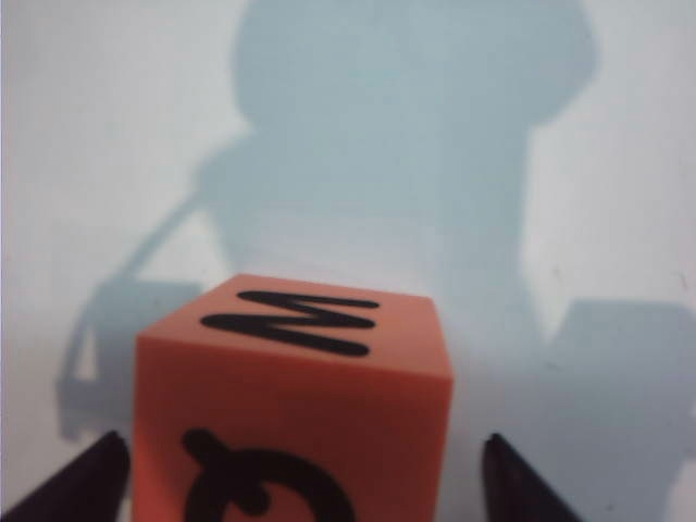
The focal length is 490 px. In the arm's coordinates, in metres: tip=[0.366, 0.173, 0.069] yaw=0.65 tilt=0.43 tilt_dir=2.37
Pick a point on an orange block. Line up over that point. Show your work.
Orange block: at (294, 397)
Where the gripper would land: (308, 451)
Offset right in the picture ~ -0.001 m
Offset up in the picture ~ 0.016 m
Picture right, in the arm's axes = (cos(yaw), sin(yaw)) = (cos(0.65), sin(0.65)) = (0.796, 0.605)
Picture up, in the arm's axes = (-sin(yaw), cos(yaw)) = (-0.605, 0.796)
Move = offset right * picture right + offset up * picture up = -0.001 * (0.796, 0.605) + 0.016 * (-0.605, 0.796) = (-0.010, 0.012) m
Target = tip + move = (0.366, 0.173) + (-0.010, 0.012) = (0.356, 0.185) m
Length of the move = sqrt((-0.010)**2 + 0.012**2) = 0.016 m
Lined up already (within 0.02 m)? 0.016 < 0.02, so yes
